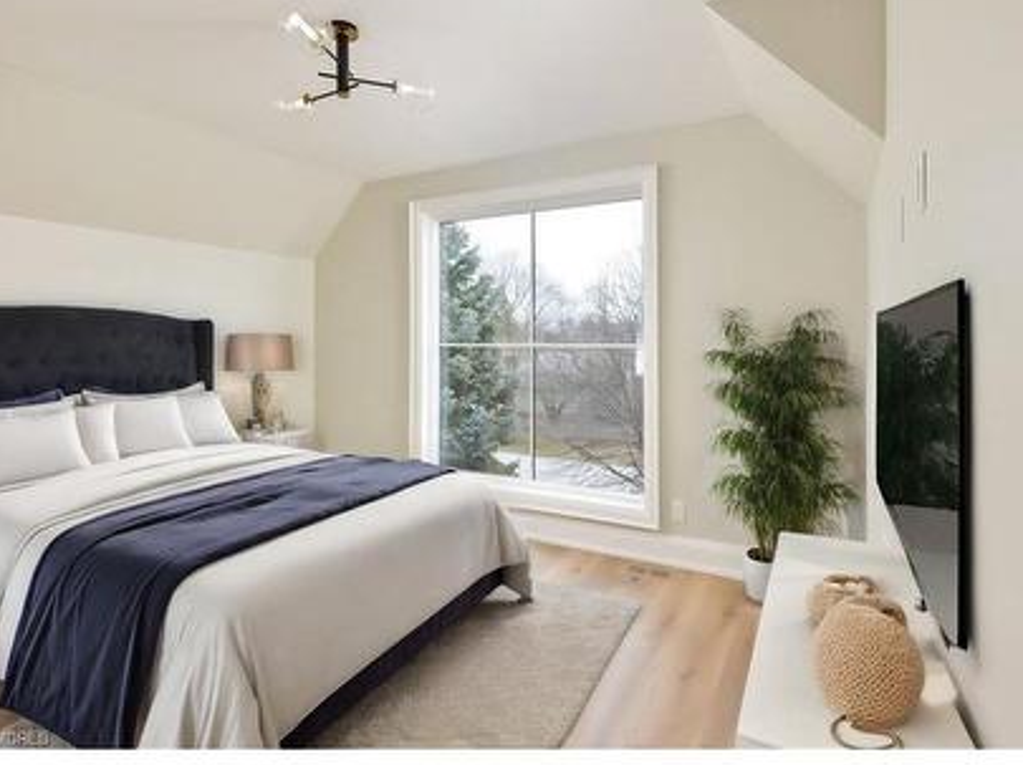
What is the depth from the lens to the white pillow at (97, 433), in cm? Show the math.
Edges: (94, 404), (100, 463)
Actual size across the view: about 30.7 cm
Size in pixels = sqrt((100 - 94)^2 + (463 - 404)^2) = 59 px
Focal length: about 570 px
Depth = focal length * actual size / size in pixels = 570 * 30.7 / 59 = 296.6 cm
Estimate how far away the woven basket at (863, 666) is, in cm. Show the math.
Edges: (869, 598), (869, 731)
Actual size across the view: about 25.0 cm
Size in pixels = 731 - 598 = 133 px
Depth = focal length * actual size / size in pixels = 570 * 25.0 / 133 = 107.1 cm
